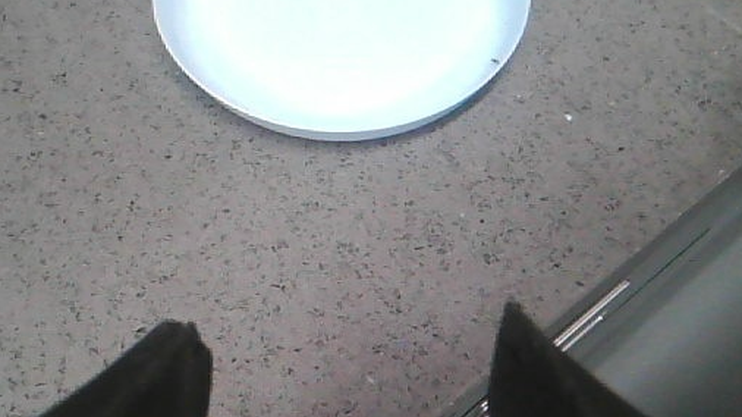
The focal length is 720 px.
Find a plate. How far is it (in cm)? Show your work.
Location: (330, 13)
Endpoints: (154, 14), (527, 14)
Size in the image = 527 − 154 = 373 px
Actual size ≈ 17.9 cm
Depth = focal length × actual size / size in the image = 720 × 17.9 / 373 = 34.6 cm
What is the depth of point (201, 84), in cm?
32.7
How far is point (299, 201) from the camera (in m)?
0.32
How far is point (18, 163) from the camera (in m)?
0.33
